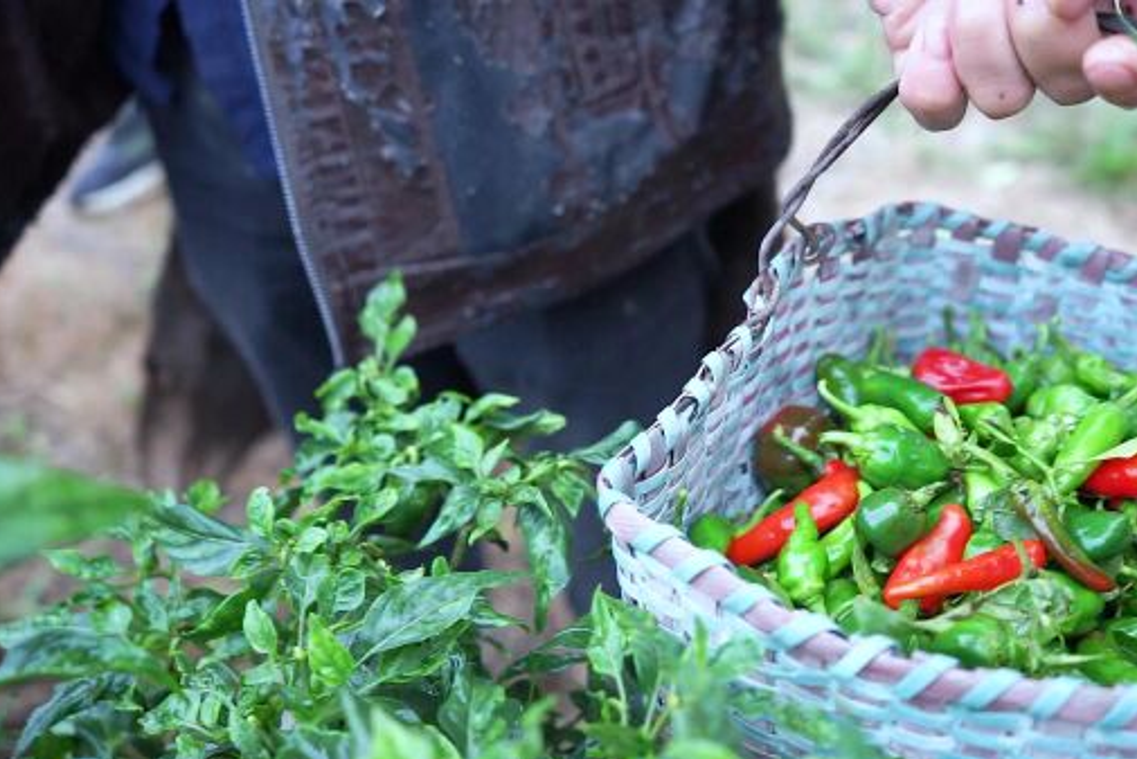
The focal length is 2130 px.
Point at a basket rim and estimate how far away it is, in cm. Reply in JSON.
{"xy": [942, 670], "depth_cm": 75.9}
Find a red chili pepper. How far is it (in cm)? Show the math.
Pixel: (969, 575)
Opposite edges: (885, 600), (1045, 552)
Span in the image = sqrt((1045 - 885)**2 + (600 - 552)**2) = 167 px
Real span ~ 7.0 cm
Distance from the camera = focal length * real span / span in the image = 2130 * 7.0 / 167 = 89.3 cm
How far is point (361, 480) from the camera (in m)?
0.91
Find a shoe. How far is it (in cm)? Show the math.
Pixel: (118, 167)
Opposite edges: (86, 215), (147, 122)
Span in the image = sqrt((147 - 86)**2 + (215 - 122)**2) = 111 px
Real span ~ 11.6 cm
Distance from the camera = focal length * real span / span in the image = 2130 * 11.6 / 111 = 222.6 cm
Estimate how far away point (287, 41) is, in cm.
105.9
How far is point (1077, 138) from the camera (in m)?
2.29
